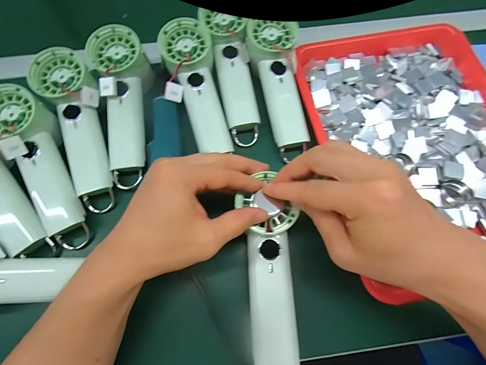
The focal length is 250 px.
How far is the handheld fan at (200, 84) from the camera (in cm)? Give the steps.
Opposite edges: (176, 18), (221, 152)
Real size ≈ 17.7 cm
Size in the image = √((221 − 176)² + (152 − 18)²) = 141 px
Distance from the camera = focal length × real size / size in the image = 250 × 17.7 / 141 = 31.4 cm
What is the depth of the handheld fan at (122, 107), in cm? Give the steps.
Opposite edges: (102, 26), (135, 188)
Real size ≈ 20.7 cm
Size in the image = √((135 − 102)² + (188 − 26)²) = 165 px
Distance from the camera = focal length × real size / size in the image = 250 × 20.7 / 165 = 31.4 cm
